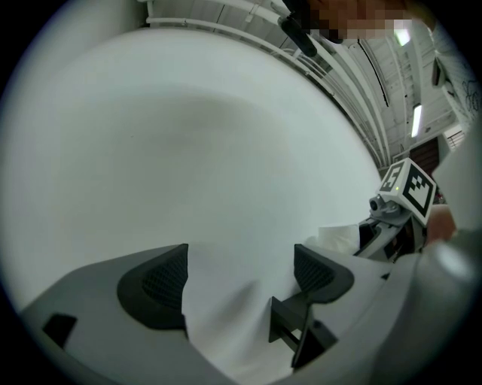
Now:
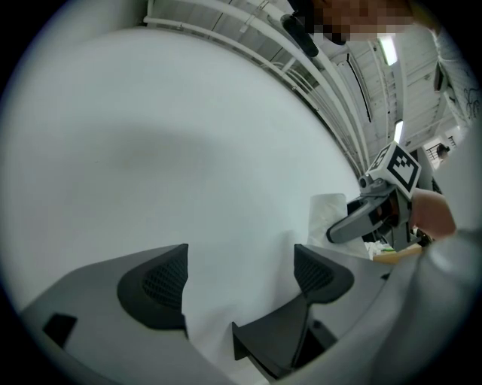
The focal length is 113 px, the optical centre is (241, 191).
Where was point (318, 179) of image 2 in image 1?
[340, 164]
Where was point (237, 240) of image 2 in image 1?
[276, 215]
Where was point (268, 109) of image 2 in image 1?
[287, 96]
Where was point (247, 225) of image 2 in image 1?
[283, 201]
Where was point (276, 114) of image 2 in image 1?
[295, 100]
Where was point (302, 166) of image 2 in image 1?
[325, 150]
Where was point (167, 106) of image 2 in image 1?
[197, 95]
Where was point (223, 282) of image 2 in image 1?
[264, 255]
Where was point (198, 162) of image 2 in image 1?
[236, 144]
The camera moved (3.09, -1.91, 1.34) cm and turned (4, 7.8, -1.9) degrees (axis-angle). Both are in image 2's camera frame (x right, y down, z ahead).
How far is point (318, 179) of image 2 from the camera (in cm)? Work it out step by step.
In image 1: (340, 164)
Lens distortion: too large to triangulate
Depth by eye ≈ 36.3 cm
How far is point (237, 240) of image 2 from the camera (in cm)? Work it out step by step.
In image 1: (276, 215)
Lens distortion: small
With the camera's turn undone = (276, 215) rotated by (-4, -7.8, 1.9) degrees = (259, 223)
Parallax in x = 259 − 237 = 22 px
Pixels from centre = 259 − 241 = 18 px
Depth = (focal length × move right − pixels from centre × move ahead) ÷ parallax = (113 × 3.09 − 18 × 1.34) ÷ 22 = (349.17 − 24.12) ÷ 22 = 325.05 ÷ 22 = 14.8 cm
